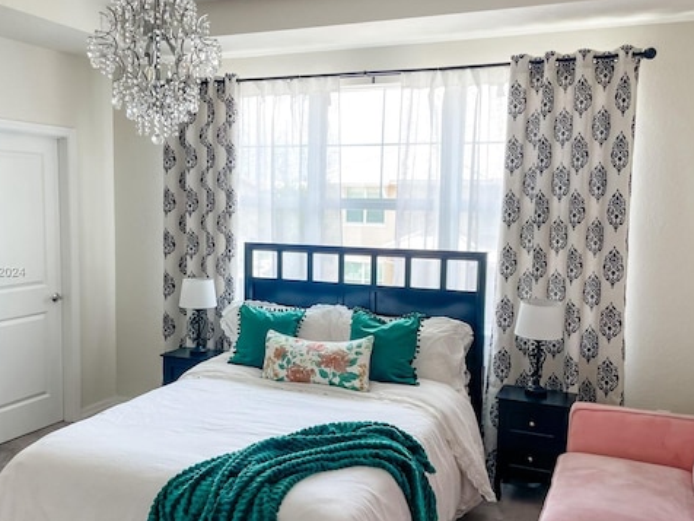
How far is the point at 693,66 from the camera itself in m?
3.62

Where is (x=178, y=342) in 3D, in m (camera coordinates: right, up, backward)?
(-1.17, -0.57, -4.62)

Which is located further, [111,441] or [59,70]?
[59,70]

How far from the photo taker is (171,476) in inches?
92.4

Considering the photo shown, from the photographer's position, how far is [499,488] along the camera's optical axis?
361 cm

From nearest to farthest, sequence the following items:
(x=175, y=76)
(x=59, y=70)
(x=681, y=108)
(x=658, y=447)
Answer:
(x=175, y=76) < (x=658, y=447) < (x=681, y=108) < (x=59, y=70)

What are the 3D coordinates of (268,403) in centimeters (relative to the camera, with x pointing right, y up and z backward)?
(-37, -69, -320)

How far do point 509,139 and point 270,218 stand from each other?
161cm

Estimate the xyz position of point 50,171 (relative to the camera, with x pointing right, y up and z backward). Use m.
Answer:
(-1.99, 0.60, -4.42)

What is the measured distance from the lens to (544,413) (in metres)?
3.53

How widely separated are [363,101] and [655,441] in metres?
2.49

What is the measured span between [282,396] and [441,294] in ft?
3.87

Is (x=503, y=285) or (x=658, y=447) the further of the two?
(x=503, y=285)

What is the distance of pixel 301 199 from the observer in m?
4.40

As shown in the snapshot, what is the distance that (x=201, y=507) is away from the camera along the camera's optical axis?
2234mm

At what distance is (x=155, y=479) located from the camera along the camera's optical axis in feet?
7.68

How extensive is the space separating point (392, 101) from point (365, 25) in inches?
24.2

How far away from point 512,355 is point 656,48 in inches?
70.9

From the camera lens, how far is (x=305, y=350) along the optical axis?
3.58 m

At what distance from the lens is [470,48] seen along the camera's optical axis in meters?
4.02

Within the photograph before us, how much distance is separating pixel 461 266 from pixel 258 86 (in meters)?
1.76

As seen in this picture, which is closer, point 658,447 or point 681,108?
point 658,447

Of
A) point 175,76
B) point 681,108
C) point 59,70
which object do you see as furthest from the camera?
point 59,70
